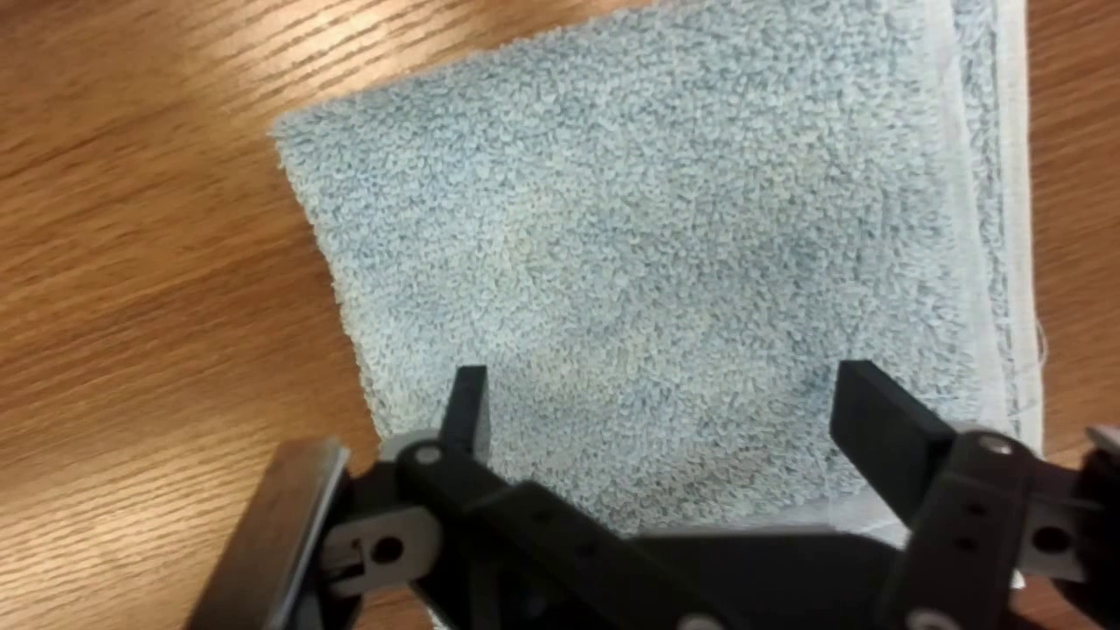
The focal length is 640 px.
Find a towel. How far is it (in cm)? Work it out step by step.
Pixel: (643, 213)
Opposite edges: (358, 358), (979, 215)
Size in the image = √((979 - 358)² + (358 - 215)²) = 637 px
Actual size ≈ 18.0 cm
Distance = focal length · actual size / size in the image = 640 · 18.0 / 637 = 18.1 cm
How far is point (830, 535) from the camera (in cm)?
9.6
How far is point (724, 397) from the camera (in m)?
0.189
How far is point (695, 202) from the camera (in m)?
0.176
